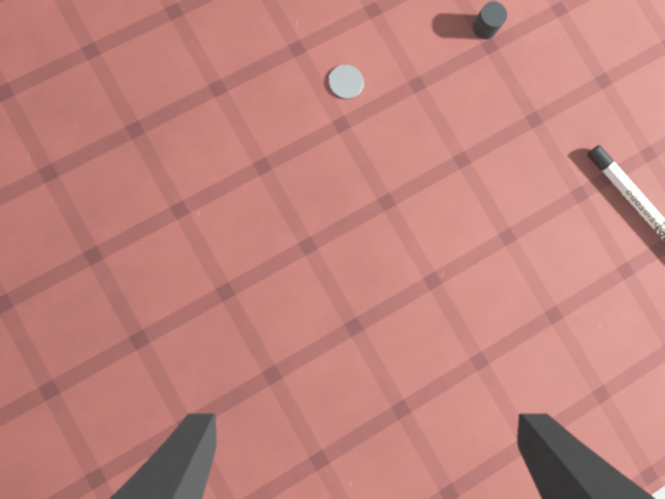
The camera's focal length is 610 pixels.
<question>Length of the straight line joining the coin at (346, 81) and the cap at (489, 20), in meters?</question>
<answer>It's about 0.099 meters.</answer>
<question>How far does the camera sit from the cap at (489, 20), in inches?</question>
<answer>The depth is 15.3 inches.</answer>
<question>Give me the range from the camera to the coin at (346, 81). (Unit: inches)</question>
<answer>About 15.3 inches from the camera.</answer>
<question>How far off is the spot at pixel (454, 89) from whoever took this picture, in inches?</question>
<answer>It's about 15.7 inches away.</answer>
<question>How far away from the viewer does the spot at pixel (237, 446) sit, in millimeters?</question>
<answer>I'd say 357 millimeters.</answer>
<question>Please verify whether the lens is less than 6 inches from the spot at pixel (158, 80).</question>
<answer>No</answer>
